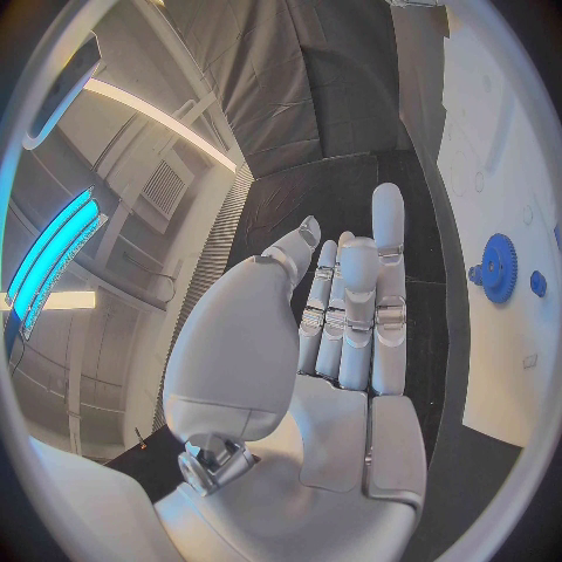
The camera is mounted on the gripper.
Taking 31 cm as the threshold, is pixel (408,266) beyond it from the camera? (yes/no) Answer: Yes
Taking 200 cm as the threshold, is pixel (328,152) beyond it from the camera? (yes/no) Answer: No
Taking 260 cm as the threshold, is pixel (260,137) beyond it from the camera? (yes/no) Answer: No
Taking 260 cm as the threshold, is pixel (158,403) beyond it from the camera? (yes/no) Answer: No
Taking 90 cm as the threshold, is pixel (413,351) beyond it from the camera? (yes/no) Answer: No
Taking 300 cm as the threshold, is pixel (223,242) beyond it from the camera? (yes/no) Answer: No
